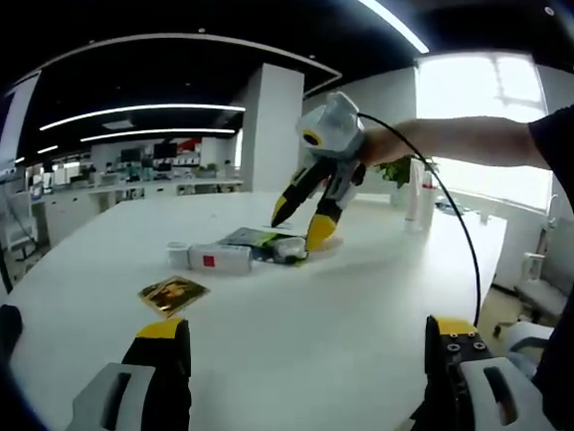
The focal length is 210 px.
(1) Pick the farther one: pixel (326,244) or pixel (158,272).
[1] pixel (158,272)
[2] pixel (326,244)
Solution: 2
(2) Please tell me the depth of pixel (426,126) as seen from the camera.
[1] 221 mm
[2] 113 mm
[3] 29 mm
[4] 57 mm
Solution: 1
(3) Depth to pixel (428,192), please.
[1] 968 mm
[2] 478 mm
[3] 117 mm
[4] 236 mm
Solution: 2
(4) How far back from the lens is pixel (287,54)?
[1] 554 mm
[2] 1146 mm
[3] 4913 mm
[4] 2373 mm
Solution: 4
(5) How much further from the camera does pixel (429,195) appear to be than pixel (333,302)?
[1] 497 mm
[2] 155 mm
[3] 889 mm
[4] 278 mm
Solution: 4
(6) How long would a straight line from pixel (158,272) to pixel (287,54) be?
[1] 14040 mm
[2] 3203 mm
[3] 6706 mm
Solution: 2
